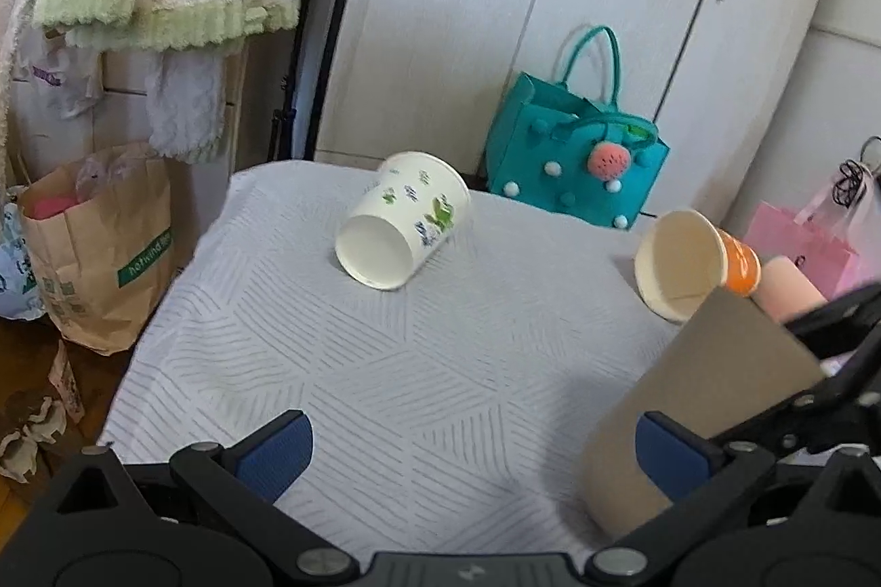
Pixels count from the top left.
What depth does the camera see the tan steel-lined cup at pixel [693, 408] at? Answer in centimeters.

about 16.5 centimeters

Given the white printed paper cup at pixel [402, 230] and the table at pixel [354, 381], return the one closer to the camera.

the table

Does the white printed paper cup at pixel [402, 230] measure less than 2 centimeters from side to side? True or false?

false

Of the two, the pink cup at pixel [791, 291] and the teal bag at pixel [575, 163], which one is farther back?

the teal bag

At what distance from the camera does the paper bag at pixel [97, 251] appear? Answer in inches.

about 27.1 inches

